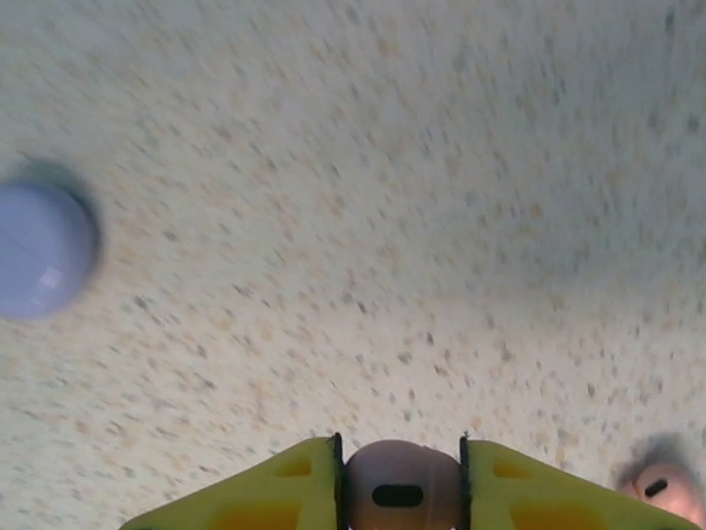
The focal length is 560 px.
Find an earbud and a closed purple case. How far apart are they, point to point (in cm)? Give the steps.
Earbud: pixel (397, 493), depth ≈ 7.9 cm
Closed purple case: pixel (29, 251), depth ≈ 18.5 cm
Difference across the image ≈ 12.9 cm
Depth difference = 18.5 - 7.9 = 10.6 cm
Total distance = √(difference across the image² + depth difference²) = √(12.9² + 10.6²) = 16.7 cm
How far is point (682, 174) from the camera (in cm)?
16.2
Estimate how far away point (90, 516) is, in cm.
20.1
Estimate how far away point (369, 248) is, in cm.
18.1
